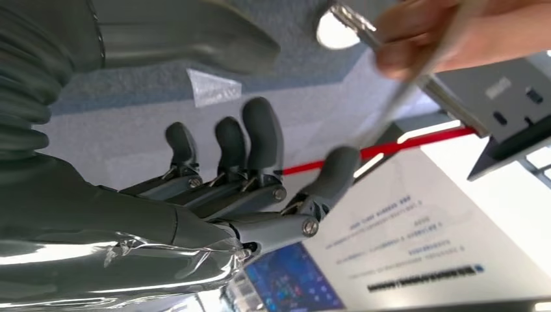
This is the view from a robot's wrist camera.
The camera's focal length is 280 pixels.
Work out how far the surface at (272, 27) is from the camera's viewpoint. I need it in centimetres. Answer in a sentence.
The surface at (272, 27) has a depth from the camera of 103.7 cm.

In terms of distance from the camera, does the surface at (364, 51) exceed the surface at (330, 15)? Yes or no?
yes

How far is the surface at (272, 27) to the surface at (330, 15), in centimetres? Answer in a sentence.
The direct distance between the surface at (272, 27) and the surface at (330, 15) works out to 23.2 cm.

